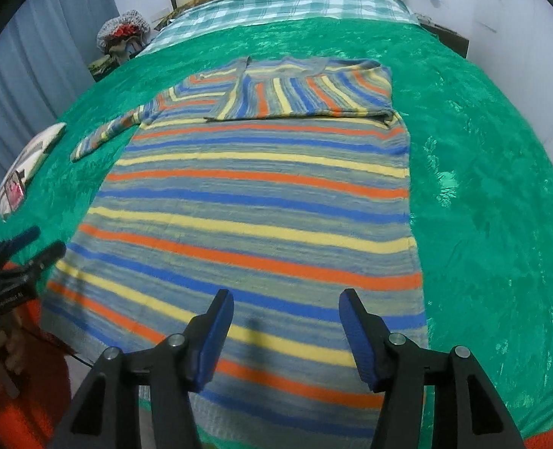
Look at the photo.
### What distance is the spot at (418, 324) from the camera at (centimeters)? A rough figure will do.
Maybe 12 cm.

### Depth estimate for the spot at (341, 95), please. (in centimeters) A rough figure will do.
Around 27 cm.

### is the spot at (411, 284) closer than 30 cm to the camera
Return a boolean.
True

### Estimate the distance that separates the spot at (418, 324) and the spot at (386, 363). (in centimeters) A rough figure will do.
It comes to 8 cm.

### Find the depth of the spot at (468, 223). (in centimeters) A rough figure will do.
The depth is 15 cm.

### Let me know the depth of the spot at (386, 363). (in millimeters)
Roughly 62 mm.

